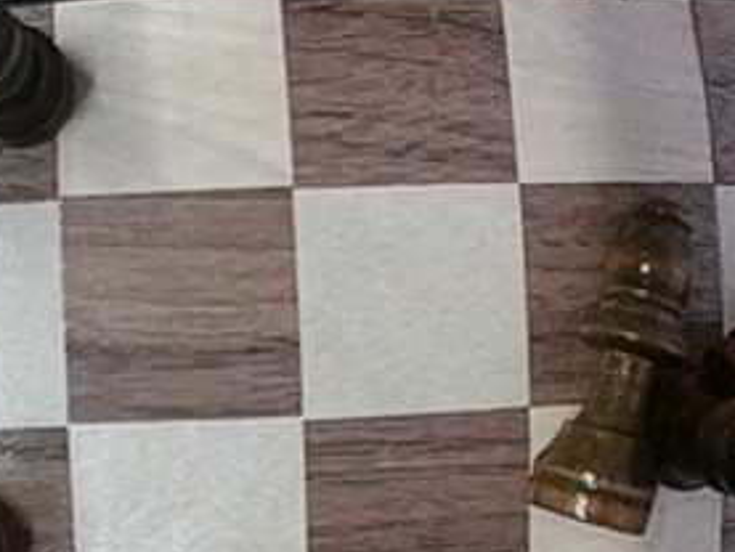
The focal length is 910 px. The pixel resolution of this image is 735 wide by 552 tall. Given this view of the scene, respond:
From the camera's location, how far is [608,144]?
0.409 feet

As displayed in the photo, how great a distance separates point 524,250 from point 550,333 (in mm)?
12

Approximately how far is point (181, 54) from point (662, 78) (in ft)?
0.224

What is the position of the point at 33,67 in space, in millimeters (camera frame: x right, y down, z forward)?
(-39, -25, 102)

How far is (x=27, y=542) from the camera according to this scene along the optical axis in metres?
0.110

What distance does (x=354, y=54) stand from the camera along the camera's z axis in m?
0.120

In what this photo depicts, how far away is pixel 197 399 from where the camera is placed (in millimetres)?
115

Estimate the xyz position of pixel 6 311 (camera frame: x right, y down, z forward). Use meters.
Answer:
(-0.047, 0.005, 0.112)

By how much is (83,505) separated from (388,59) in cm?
7.2

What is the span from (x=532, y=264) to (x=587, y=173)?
0.050 feet

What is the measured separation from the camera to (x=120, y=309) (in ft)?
0.374

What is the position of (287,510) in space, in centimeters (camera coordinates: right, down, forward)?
(-1.0, 3.1, 11.6)

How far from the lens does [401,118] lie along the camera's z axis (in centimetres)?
12.1

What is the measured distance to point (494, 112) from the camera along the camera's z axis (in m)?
0.122

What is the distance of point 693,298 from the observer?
126mm

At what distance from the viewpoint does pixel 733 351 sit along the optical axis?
113 millimetres
